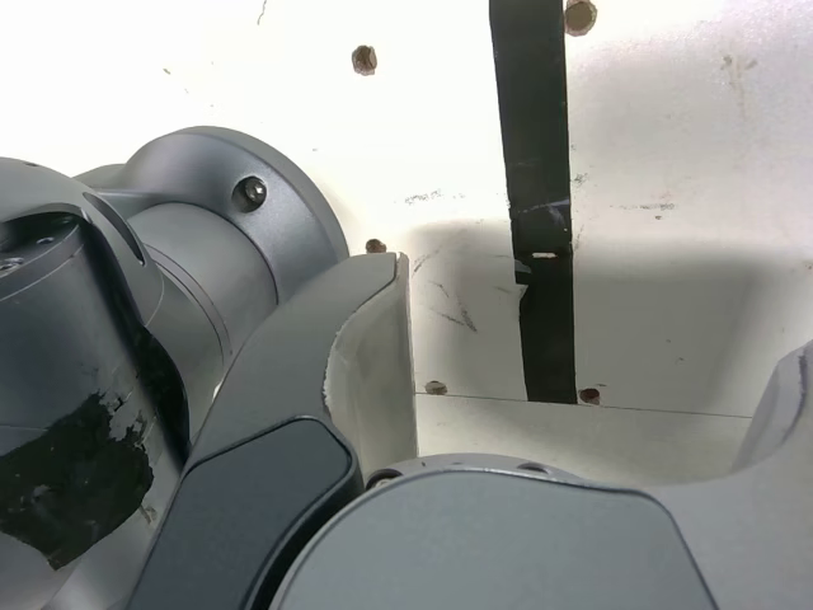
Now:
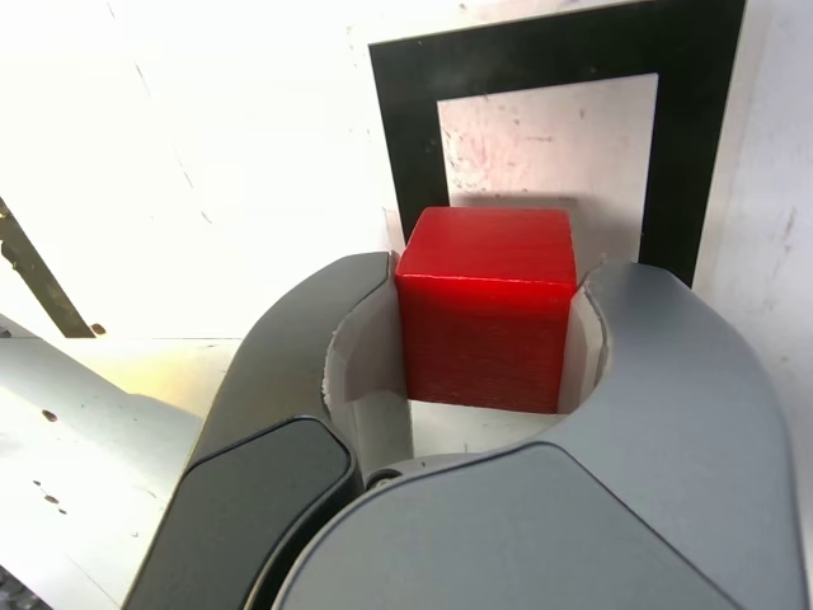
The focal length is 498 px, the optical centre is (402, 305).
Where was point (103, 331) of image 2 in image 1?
[596, 395]
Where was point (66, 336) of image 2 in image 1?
[531, 399]
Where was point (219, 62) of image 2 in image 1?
out of view
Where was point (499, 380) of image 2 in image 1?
out of view
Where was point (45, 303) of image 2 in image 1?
[530, 360]
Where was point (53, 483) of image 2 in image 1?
hidden
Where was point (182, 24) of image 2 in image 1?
out of view
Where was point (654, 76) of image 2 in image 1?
out of view
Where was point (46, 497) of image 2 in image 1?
hidden
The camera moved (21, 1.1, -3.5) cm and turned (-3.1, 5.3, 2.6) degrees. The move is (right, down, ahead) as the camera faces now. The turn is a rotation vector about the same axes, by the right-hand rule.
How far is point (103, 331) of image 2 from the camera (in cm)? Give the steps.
In image 1: (596, 395)
Lens distortion: small
Without the rotation = (596, 395) rotated by (3.1, -5.3, -2.6) degrees = (546, 358)
Disparity in x = 546 - 103 = 443 px
Pixels from centre = 546 - 402 = 144 px
Depth = (focal length * move right - pixels from centre * move ahead) / disparity = (498 * 21 - 144 * (-3.5)) / 443 = (10458 - (-504)) / 443 = 10962 / 443 = 24.7 cm
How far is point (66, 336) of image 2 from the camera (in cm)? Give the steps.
In image 1: (531, 399)
Lens distortion: small
Without the rotation = (531, 399) rotated by (3.1, -5.3, -2.6) degrees = (485, 365)
Disparity in x = 485 - 66 = 419 px
Pixels from centre = 485 - 402 = 83 px
Depth = (focal length * move right - pixels from centre * move ahead) / disparity = (498 * 21 - 83 * (-3.5)) / 419 = (10458 - (-290.5)) / 419 = 10748.5 / 419 = 25.7 cm
